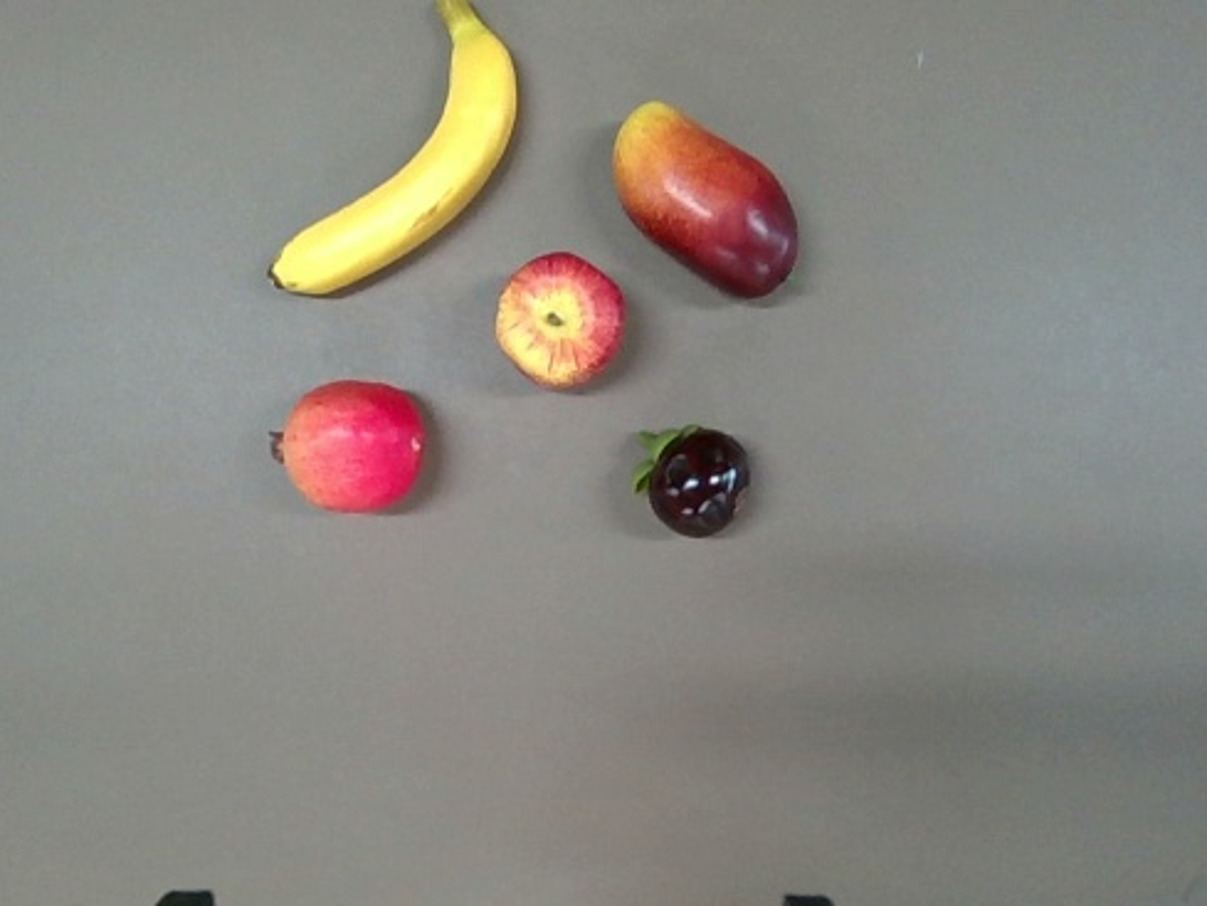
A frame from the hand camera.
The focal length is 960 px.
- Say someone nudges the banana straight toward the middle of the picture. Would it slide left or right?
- Right
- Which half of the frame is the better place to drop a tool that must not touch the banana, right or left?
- Right
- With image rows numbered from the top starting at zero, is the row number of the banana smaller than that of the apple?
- Yes
